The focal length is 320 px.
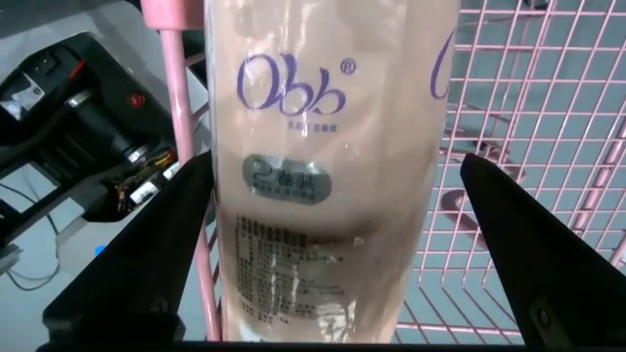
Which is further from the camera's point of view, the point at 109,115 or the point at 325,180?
the point at 109,115

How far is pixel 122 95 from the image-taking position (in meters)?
0.609

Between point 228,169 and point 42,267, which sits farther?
point 42,267

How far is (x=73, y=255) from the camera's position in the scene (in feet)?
2.427

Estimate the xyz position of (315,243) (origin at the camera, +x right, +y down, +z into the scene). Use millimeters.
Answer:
(1, 22, 104)

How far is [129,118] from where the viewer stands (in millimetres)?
636

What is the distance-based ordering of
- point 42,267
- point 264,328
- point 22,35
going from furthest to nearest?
point 42,267, point 22,35, point 264,328

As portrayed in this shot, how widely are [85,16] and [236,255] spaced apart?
2.054 ft

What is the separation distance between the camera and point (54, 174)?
25.34 inches

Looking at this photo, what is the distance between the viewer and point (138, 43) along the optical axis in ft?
1.835

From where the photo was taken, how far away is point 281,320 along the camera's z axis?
0.391 feet

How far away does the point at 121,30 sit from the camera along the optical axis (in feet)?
1.801

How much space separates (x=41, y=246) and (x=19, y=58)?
25.12 inches

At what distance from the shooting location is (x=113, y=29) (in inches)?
21.58

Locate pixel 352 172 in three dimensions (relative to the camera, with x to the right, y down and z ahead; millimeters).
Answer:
(12, -1, 92)

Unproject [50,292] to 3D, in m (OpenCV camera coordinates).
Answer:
(-0.846, 0.376, 1.034)

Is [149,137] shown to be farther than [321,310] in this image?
Yes

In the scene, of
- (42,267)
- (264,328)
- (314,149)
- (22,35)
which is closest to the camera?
(314,149)

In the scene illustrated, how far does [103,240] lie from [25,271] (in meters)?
0.537

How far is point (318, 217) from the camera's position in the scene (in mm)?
98

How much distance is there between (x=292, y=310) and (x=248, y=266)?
0.89 inches

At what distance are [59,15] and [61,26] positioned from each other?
0.018 m

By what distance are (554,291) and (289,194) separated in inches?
2.77
